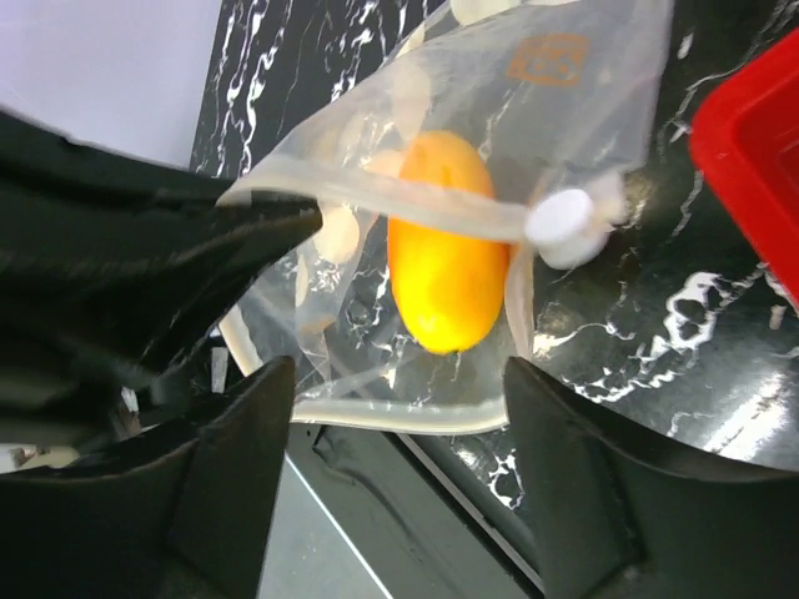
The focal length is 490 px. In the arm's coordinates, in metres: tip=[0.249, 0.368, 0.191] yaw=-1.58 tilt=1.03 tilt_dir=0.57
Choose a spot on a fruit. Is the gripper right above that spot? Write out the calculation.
Fruit: at (443, 275)
Where the gripper would land: (609, 320)
Error right in the image ≈ -0.030 m
Error up in the image ≈ 0.028 m
Image right, in the arm's axes = (cos(yaw), sin(yaw)) = (cos(-1.58), sin(-1.58)) = (-0.009, -1.000)
Image up, in the arm's axes = (-sin(yaw), cos(yaw)) = (1.000, -0.009)
Move = error right · image right + error up · image up = -0.030 · (-0.009, -1.000) + 0.028 · (1.000, -0.009) = (0.028, 0.030) m
Target = tip + move = (0.249, 0.368) + (0.028, 0.030) = (0.277, 0.398) m
Distance to move = √(0.028² + 0.030²) = 0.041 m
Lined up (within 0.02 m)? 0.041 ≥ 0.02, so no
